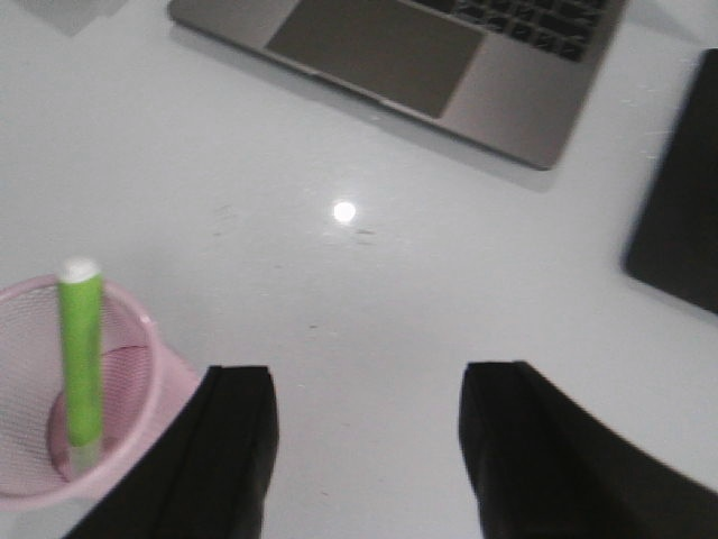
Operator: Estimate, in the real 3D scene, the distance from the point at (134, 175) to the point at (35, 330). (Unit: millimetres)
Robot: 144
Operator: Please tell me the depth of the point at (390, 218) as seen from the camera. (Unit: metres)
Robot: 0.355
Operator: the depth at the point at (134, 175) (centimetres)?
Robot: 36.2
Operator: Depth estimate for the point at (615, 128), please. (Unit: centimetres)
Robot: 38.8
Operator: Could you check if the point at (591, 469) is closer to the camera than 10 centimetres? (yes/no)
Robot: Yes
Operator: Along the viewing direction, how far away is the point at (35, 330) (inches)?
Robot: 9.7
